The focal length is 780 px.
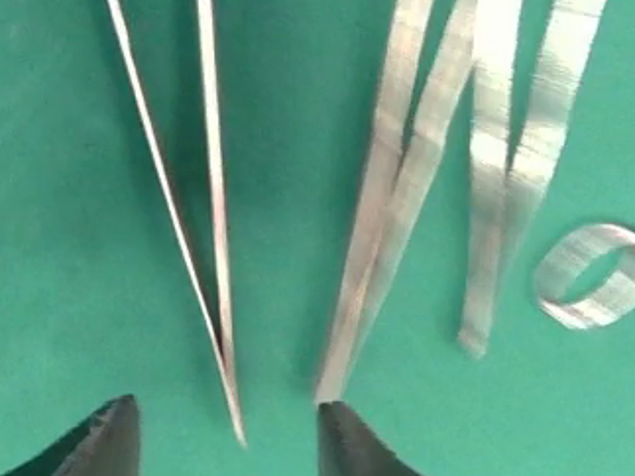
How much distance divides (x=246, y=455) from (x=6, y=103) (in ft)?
0.38

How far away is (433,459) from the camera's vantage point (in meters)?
0.22

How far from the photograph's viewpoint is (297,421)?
0.20 meters

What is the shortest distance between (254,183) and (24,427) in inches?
3.57

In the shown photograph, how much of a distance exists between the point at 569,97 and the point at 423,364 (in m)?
0.07

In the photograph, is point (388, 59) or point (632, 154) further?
point (632, 154)

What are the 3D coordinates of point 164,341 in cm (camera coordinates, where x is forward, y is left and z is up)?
(17.8, 3.6, -2.4)

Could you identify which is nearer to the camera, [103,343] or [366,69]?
[366,69]

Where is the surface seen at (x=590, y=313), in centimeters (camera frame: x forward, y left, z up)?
(19.7, -6.8, -1.9)

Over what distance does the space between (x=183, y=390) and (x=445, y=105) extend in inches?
3.64

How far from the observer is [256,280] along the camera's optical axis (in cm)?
17.2

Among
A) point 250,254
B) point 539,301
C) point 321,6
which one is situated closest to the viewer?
point 321,6

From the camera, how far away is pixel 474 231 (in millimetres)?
174

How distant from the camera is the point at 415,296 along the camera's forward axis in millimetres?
183

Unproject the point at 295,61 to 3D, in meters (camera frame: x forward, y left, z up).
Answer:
(0.143, 0.004, 0.031)

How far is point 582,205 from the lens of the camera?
0.17 metres

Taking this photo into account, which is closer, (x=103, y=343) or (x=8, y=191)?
(x=8, y=191)

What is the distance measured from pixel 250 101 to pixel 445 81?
37 millimetres

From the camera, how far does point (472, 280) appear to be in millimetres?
183

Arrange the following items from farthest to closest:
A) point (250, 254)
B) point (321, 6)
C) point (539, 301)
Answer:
1. point (539, 301)
2. point (250, 254)
3. point (321, 6)

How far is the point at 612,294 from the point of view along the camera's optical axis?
19.4 cm

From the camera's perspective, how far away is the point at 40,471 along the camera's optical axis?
0.320 ft
